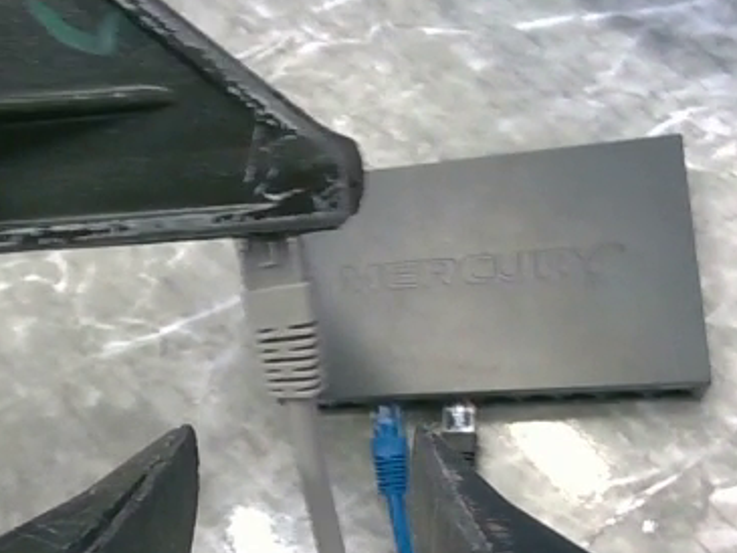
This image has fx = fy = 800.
The spot at (269, 317) has a depth from the camera of 149 mm.
The spot at (289, 271) has a depth from the camera of 149 mm.
The spot at (641, 204) has a depth from the camera of 307 mm.
